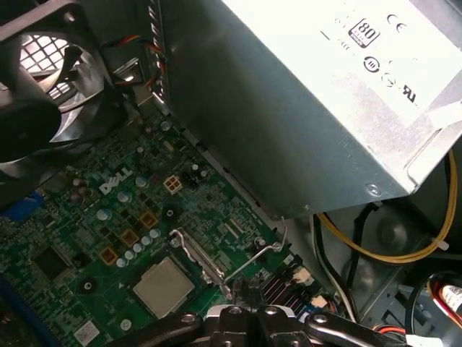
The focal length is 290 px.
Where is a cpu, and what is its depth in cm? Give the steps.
Position in the image: (162, 287)
Edge pixels: (145, 305), (183, 269)
Size in pixels = √((183 − 145)² + (305 − 269)²) = 52 px
Physical size ≈ 3.6 cm
Depth = focal length × physical size ÷ size in pixels = 290 × 3.6 ÷ 52 = 20.1 cm
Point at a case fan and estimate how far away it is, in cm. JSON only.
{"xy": [36, 87], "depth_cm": 12.3}
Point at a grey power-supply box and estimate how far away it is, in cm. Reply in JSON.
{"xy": [310, 108], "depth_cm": 10.5}
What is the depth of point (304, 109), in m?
0.108
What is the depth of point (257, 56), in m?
0.109
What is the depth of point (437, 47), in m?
0.113
